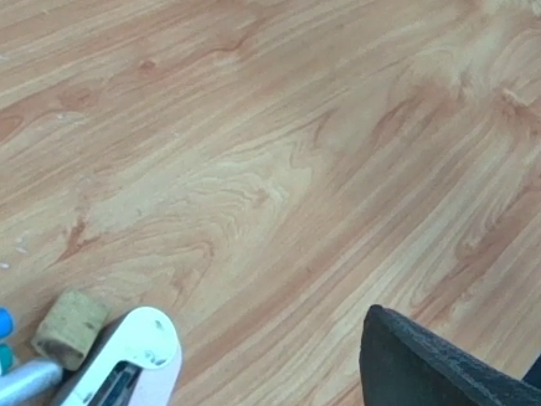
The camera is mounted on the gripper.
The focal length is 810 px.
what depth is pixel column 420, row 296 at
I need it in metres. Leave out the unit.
0.462

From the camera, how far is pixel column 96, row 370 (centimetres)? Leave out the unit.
30.5

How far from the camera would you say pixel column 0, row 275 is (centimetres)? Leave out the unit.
32.7

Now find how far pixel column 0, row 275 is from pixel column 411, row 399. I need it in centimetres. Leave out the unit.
24.2

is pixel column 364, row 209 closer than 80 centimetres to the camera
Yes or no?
yes

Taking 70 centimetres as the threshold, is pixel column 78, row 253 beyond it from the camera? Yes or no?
no

